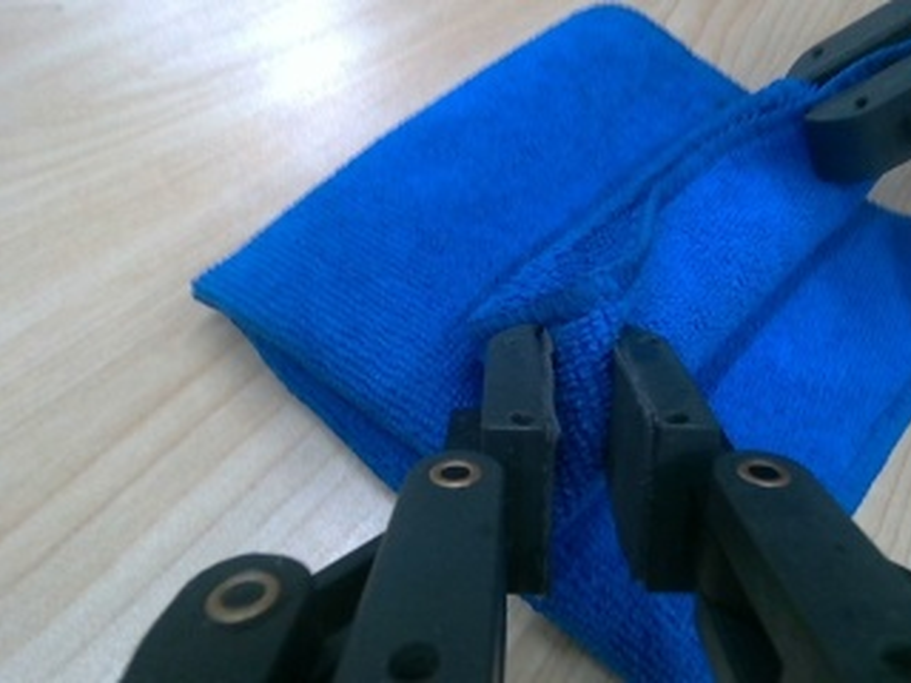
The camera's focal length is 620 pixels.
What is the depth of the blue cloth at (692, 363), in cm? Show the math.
Physical size ≈ 14.3 cm
Edges: (411, 120), (854, 504)
Size in the image = √((854 − 411)² + (504 − 120)²) = 586 px
Depth = focal length × physical size / size in the image = 620 × 14.3 / 586 = 15.1 cm
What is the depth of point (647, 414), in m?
0.078
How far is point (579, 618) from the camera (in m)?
0.097
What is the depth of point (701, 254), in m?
0.141
